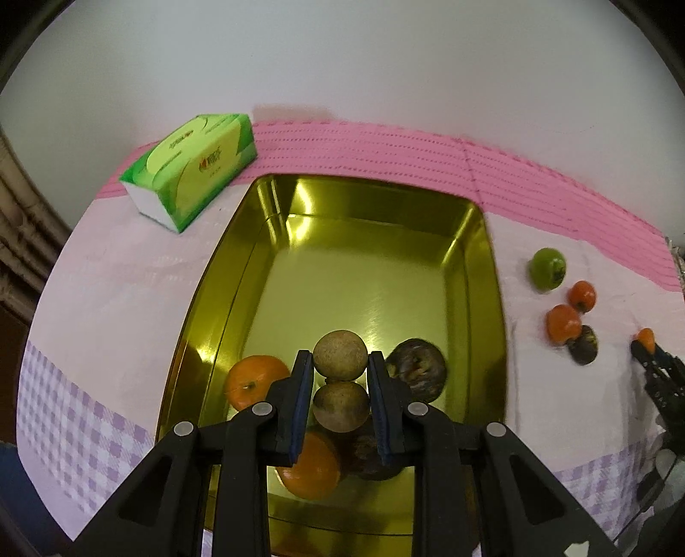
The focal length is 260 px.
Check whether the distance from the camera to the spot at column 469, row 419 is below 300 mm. yep
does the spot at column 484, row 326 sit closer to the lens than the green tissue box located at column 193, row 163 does yep
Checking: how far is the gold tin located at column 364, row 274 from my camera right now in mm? I'd estimate 200 mm.
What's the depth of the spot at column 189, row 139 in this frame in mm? That's 201 mm.
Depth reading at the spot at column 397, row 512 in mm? The camera is 121 mm from the spot at column 397, row 512.
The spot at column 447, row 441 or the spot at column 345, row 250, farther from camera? the spot at column 345, row 250
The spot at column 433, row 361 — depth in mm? It's roughly 142 mm from the lens.
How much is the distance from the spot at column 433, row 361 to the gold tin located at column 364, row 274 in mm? Roughly 86 mm in a straight line.
